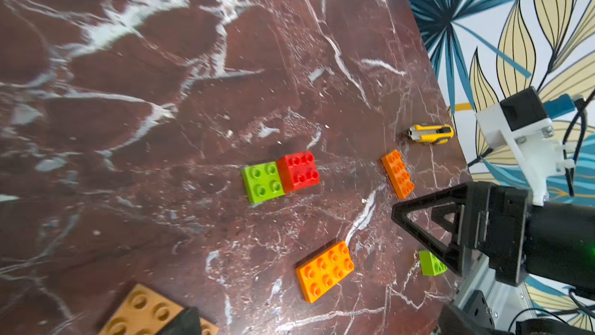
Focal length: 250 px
<question>Suppose you drive the end effector forward by 20 cm. Would you still come up short of the lime green square brick at x=262, y=179?</question>
<answer>no</answer>
<question>To get my fingers lined up with the orange oblong brick at x=328, y=268, which way and how far do I move sideways? Tell me briefly.</question>
<answer>Should be 1.0 cm right.</answer>
<question>Distance from the jaw tips to the orange oblong brick at x=328, y=268 along the approach axis? Tell me briefly.</question>
<answer>Roughly 12.4 cm.</answer>
<question>Which way, and how far, should the hand shift sideways to be centered on the lime green square brick at x=262, y=179? Tell me briefly.</question>
<answer>5.2 cm left, approximately.</answer>
